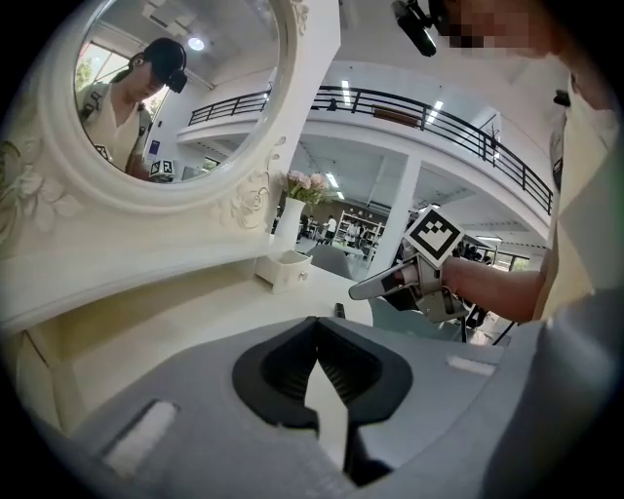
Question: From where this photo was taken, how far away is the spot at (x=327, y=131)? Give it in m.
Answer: Looks like 2.18 meters.

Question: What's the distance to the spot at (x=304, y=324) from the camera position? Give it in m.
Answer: The camera is 0.09 meters from the spot at (x=304, y=324).

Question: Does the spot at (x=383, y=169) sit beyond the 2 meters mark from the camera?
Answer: yes

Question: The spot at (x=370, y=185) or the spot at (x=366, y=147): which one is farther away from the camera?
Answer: The spot at (x=370, y=185) is farther.

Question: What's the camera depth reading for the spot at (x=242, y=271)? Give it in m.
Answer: Roughly 0.36 meters.

